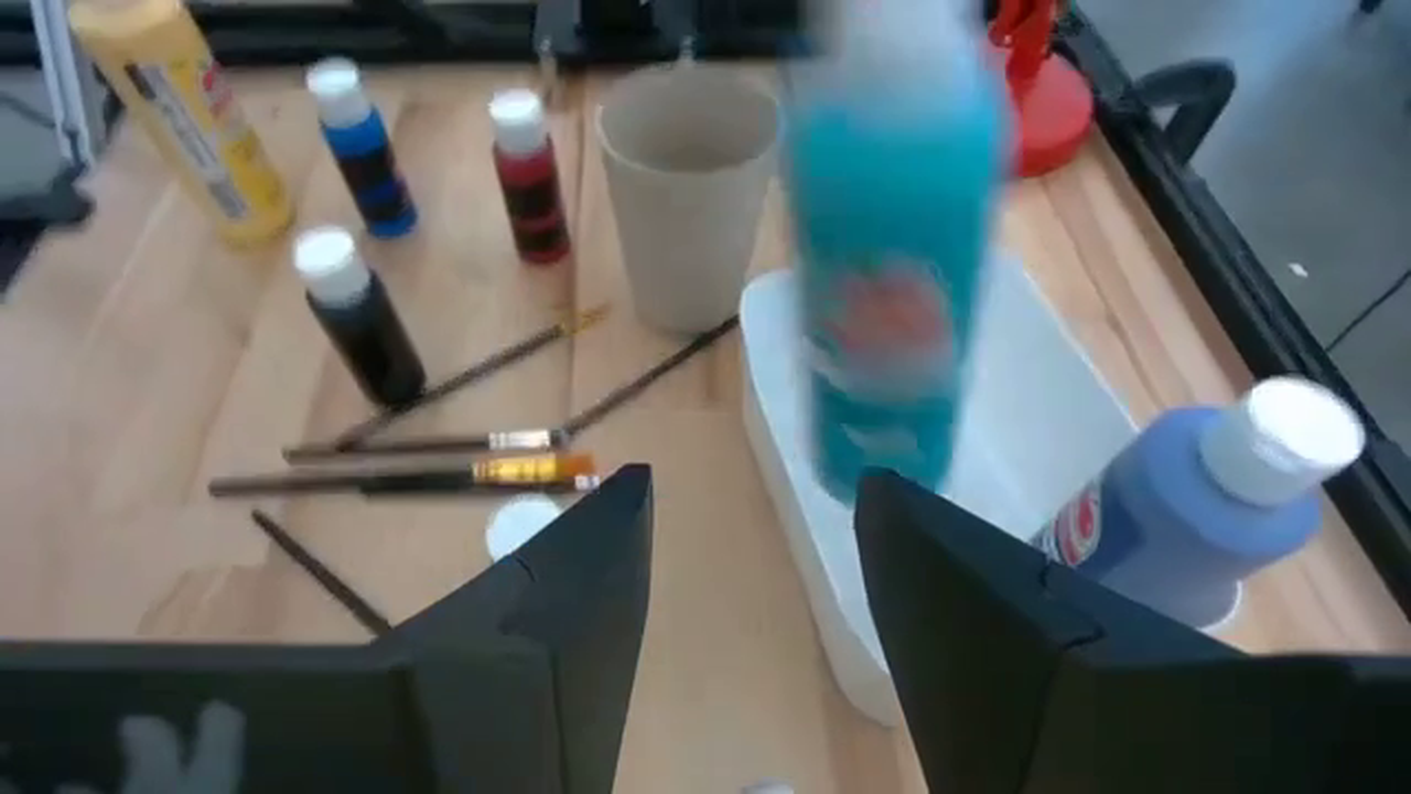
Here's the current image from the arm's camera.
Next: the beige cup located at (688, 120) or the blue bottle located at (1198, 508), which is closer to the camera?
blue bottle
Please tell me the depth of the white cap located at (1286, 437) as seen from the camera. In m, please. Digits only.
0.178
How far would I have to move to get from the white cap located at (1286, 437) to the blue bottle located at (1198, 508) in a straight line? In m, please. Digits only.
0.027
